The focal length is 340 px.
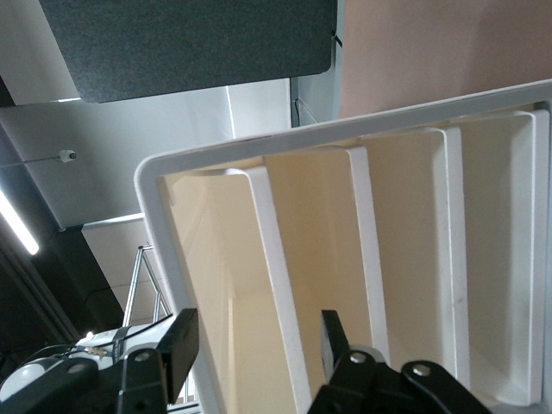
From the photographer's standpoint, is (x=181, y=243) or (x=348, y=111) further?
(x=348, y=111)

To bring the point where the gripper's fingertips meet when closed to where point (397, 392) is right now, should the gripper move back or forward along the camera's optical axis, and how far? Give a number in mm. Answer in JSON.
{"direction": "back", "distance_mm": 61}

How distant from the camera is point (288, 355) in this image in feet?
0.771

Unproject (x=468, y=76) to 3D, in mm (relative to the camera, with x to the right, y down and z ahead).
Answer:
(186, -131, 324)

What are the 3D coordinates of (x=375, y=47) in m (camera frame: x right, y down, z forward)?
(0.144, -0.244, 0.495)

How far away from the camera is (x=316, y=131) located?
7.98 inches

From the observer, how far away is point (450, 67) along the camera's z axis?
34.7 cm

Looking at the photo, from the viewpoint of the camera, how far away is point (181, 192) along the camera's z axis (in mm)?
248

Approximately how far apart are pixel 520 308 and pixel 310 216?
203 mm

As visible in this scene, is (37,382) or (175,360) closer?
(37,382)

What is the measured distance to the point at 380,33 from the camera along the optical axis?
47.4cm

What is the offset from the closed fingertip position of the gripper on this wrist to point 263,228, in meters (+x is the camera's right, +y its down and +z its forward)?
(0.001, -0.051, 0.042)

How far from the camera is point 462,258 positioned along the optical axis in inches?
9.64

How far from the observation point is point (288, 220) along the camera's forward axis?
0.238 meters

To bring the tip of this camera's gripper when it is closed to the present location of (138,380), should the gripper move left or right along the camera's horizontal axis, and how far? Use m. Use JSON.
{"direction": "left", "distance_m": 0.031}

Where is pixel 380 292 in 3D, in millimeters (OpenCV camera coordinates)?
(73, 59, 240)

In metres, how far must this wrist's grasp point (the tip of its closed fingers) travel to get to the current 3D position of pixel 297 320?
0.066

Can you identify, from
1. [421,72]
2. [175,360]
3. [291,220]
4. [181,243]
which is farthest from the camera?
[421,72]

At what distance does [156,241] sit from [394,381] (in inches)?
5.93

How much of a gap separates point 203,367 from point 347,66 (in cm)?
56.6

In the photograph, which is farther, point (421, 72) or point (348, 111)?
point (348, 111)

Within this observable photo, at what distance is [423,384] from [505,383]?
28.6 centimetres

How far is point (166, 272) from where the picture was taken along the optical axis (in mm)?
207

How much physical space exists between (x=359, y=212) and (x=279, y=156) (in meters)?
0.065

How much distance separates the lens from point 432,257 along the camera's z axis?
267mm

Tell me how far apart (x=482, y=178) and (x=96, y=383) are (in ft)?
0.911

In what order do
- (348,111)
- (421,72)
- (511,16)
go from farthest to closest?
(348,111)
(421,72)
(511,16)
